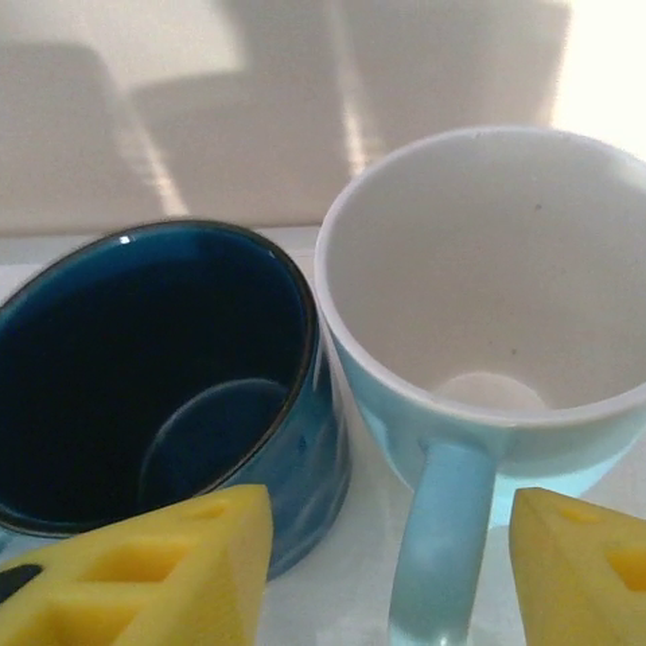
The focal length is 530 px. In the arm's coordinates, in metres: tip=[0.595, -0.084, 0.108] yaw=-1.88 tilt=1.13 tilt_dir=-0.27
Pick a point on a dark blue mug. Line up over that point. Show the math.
Dark blue mug: at (119, 390)
Going straight down, the gripper lands at: (412, 605)
Offset right in the picture ≈ -0.094 m
Offset up in the picture ≈ 0.057 m
Picture right, in the arm's axes = (cos(yaw), sin(yaw)) = (cos(-1.88), sin(-1.88)) = (-0.304, -0.953)
Picture up, in the arm's axes = (-sin(yaw), cos(yaw)) = (0.953, -0.304)
Move = offset right · picture right + offset up · picture up = -0.094 · (-0.304, -0.953) + 0.057 · (0.953, -0.304) = (0.083, 0.072) m
Target = tip + move = (0.595, -0.084) + (0.083, 0.072) = (0.678, -0.012) m
Length of the move = √(0.083² + 0.072²) = 0.110 m
Lined up already (within 0.02 m)? 0.110 ≥ 0.02, so no
